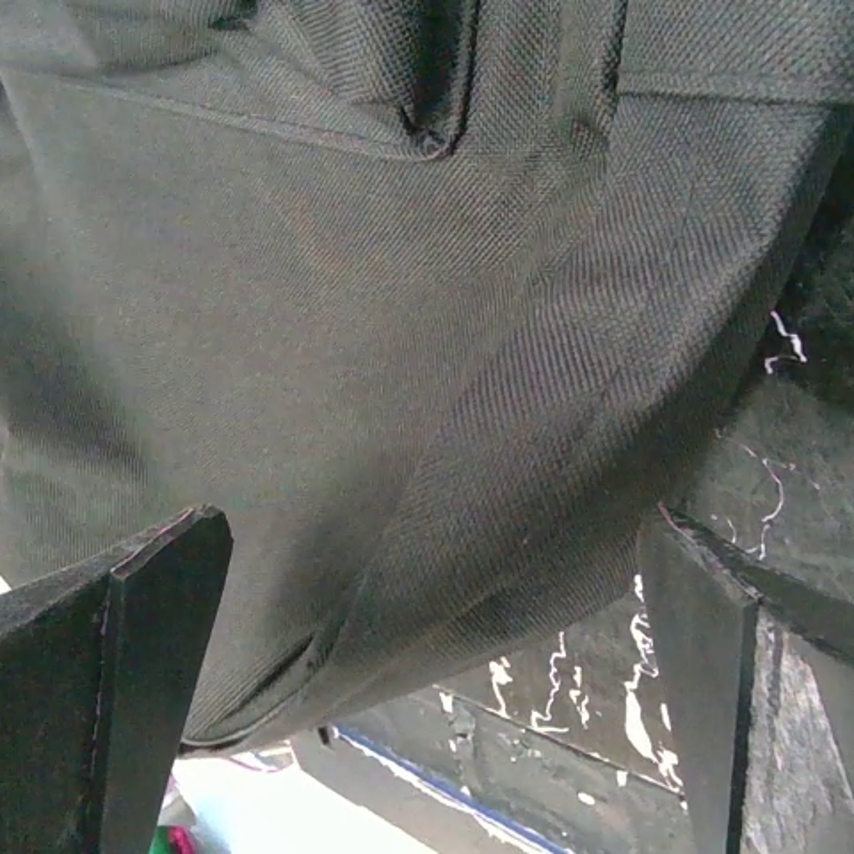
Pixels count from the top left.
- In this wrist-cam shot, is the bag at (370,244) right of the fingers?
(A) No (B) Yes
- (A)
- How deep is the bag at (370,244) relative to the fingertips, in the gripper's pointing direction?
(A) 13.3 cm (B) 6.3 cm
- (B)
